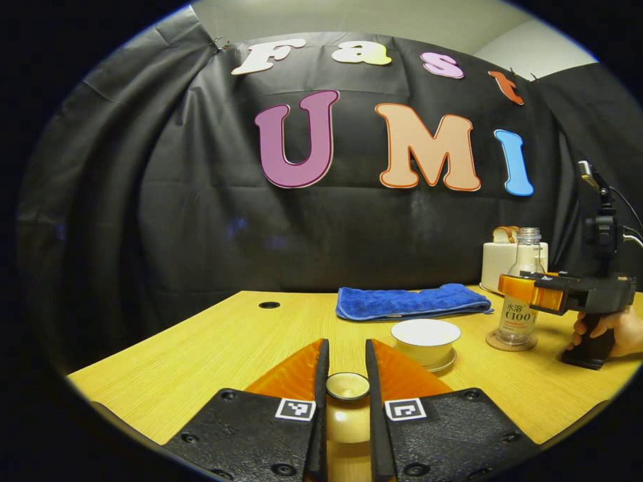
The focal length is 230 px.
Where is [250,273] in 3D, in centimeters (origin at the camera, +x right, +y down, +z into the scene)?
(-22.2, 11.2, 67.4)

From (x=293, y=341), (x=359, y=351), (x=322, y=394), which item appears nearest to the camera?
(x=322, y=394)

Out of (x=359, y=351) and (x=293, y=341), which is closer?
(x=359, y=351)

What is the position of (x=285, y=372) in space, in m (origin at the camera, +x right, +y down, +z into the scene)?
(-0.022, 0.080, 0.102)

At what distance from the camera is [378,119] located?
591 millimetres

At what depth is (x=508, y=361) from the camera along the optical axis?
0.181 meters

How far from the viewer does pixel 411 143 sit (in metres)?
0.574

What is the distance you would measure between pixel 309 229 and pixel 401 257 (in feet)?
0.928

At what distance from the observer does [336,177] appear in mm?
621

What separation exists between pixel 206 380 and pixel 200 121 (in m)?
0.845

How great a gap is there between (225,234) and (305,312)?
38.0 cm

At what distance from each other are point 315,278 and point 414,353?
0.465 metres

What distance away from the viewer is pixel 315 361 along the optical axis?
11.7cm

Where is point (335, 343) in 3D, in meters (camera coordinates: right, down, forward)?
(0.019, 0.187, 0.331)

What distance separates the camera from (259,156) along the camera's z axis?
25.75 inches

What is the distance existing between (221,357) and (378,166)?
0.631 m

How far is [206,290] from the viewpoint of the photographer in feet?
2.159

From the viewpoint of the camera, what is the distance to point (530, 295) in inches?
6.63

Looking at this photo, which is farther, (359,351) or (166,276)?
(166,276)

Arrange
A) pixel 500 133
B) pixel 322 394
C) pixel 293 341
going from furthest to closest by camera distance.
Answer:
pixel 500 133, pixel 293 341, pixel 322 394

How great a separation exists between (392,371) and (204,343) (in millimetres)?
324

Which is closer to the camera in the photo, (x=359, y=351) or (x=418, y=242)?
(x=359, y=351)

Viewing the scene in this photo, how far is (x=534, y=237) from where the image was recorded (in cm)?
21.3
